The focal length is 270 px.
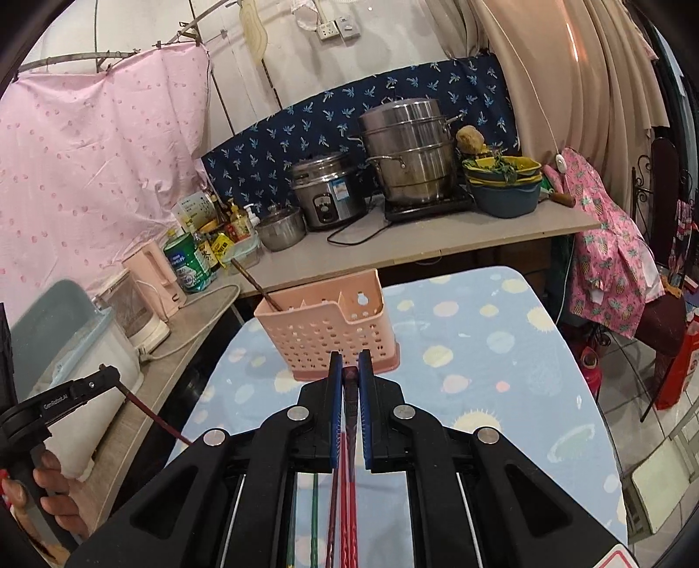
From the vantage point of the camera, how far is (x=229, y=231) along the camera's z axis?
1.069 metres

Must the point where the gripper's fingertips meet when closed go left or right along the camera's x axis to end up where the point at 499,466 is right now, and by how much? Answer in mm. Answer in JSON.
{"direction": "right", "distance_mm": 35}

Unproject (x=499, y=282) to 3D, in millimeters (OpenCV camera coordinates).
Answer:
(298, -24, 489)

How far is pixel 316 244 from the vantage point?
34.95 inches

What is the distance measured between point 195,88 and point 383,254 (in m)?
1.247

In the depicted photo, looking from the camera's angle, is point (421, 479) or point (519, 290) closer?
point (421, 479)

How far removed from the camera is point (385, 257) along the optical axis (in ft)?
2.161

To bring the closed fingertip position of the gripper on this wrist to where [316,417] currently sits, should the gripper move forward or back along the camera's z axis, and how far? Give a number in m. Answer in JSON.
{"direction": "back", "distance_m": 0.052}

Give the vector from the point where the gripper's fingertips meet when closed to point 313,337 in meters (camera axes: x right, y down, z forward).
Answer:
(-0.054, 0.025, 0.252)

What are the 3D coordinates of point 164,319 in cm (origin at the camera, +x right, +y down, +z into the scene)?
(-58.5, 8.0, 70.4)

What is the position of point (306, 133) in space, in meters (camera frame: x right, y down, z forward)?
(-0.191, -0.682, 1.002)

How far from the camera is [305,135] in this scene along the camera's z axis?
1007 mm

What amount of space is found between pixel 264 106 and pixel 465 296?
4.029 ft

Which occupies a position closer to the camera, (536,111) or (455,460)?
(455,460)

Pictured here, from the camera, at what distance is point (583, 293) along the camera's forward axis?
632 mm

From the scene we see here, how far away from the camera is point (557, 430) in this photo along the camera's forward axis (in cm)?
22.1

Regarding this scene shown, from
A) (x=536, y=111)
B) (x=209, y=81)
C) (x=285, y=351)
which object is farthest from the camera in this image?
(x=209, y=81)

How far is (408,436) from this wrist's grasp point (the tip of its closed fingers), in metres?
0.063

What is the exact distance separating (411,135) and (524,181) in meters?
0.333

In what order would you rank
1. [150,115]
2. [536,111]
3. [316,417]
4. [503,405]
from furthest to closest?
[150,115] → [536,111] → [503,405] → [316,417]

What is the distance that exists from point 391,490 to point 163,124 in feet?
4.551

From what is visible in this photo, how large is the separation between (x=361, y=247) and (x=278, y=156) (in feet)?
2.262

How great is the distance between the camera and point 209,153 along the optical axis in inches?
42.47

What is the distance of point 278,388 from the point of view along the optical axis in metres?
0.446

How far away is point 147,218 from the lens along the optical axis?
0.805m

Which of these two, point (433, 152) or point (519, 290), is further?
point (433, 152)

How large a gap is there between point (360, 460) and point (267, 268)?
687 mm
